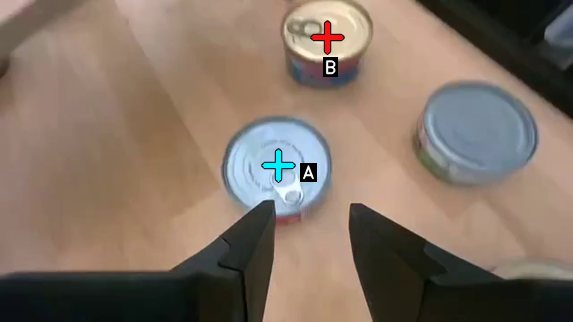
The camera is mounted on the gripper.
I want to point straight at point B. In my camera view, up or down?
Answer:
Go up.
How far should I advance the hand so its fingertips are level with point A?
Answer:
That'd be 112 mm.
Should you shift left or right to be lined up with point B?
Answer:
Confirmed: right.
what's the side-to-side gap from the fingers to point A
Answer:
Approximately 18 mm to the left.
